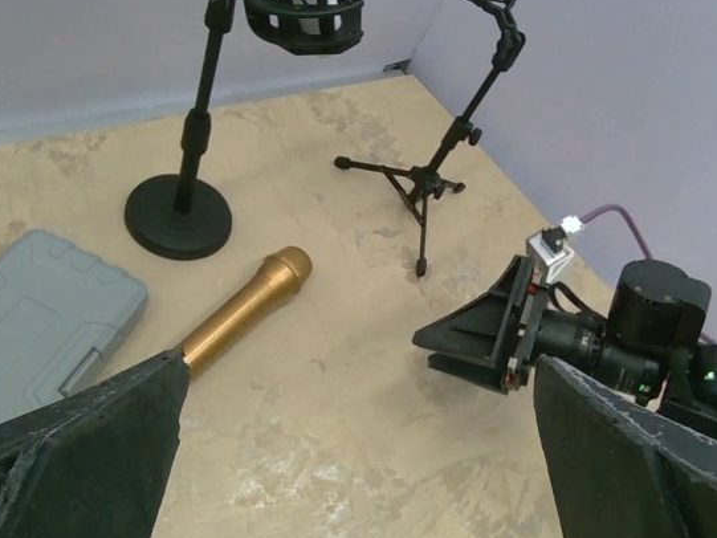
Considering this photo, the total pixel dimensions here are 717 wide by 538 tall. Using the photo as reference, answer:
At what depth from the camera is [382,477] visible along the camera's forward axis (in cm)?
53.9

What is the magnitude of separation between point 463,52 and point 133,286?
668 millimetres

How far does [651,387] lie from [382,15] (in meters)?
0.670

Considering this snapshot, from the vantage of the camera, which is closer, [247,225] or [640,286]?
[640,286]

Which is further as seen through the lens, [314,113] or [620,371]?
[314,113]

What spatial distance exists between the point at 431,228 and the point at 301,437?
13.81 inches

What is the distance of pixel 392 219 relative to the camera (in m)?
0.749

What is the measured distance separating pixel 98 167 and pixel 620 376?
0.561 metres

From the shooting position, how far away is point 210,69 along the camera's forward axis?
476mm

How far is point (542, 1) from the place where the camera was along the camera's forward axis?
798mm

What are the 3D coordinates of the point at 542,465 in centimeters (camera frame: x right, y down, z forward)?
(20.2, 21.5, 60.9)

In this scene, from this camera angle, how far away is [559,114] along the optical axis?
834 mm

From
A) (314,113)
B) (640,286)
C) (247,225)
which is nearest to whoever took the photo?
(640,286)

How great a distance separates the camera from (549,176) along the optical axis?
2.880 ft

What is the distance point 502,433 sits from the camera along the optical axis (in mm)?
615

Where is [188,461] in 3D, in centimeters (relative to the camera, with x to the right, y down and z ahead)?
(-14.2, 16.3, 48.6)

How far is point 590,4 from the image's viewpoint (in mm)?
748

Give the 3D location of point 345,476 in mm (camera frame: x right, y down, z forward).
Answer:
(-12, 192, 526)

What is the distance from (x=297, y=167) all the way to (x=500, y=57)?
11.50 inches

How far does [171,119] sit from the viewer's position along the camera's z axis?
70.9 cm

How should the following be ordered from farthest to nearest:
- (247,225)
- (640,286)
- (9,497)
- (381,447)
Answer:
(247,225) → (381,447) → (640,286) → (9,497)

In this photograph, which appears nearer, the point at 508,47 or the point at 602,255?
the point at 508,47

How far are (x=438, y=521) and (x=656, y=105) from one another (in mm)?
589
